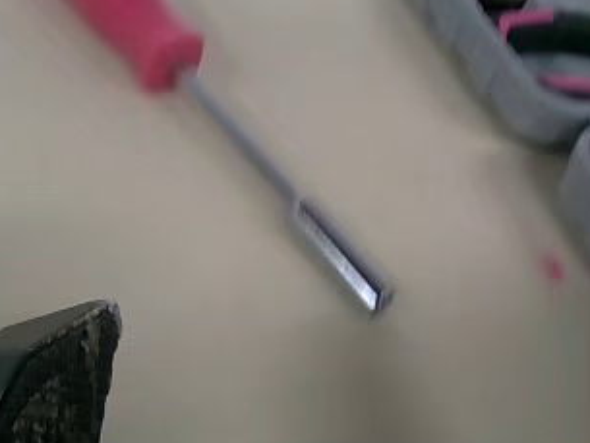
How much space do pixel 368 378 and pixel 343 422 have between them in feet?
0.042

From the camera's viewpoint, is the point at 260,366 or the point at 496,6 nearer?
the point at 260,366

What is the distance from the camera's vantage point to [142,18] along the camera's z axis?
203mm

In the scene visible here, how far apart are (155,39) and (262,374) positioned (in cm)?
9.6

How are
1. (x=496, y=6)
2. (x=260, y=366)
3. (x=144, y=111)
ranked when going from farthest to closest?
(x=496, y=6)
(x=144, y=111)
(x=260, y=366)

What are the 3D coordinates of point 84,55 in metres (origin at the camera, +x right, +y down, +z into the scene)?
(-0.054, -0.043, 0.199)

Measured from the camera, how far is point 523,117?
0.227 meters

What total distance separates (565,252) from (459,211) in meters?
0.031

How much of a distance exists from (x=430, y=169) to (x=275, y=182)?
0.047 metres

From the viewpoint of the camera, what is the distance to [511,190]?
8.34 inches

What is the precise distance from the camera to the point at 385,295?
17.3 centimetres

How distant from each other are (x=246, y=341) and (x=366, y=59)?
0.115 metres

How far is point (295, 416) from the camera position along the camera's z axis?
144 millimetres

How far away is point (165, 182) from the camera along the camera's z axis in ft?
0.582

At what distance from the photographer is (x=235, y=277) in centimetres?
16.4

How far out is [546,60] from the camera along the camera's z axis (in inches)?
10.09

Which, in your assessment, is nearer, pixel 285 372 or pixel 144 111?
pixel 285 372

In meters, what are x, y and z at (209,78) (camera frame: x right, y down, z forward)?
(-0.023, -0.038, 0.207)

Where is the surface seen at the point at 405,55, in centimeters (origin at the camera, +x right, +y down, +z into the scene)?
(3.5, -5.2, 24.3)

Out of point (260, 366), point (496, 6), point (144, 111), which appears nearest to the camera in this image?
point (260, 366)

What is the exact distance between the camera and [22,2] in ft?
0.673

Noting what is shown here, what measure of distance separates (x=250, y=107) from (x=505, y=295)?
82 millimetres
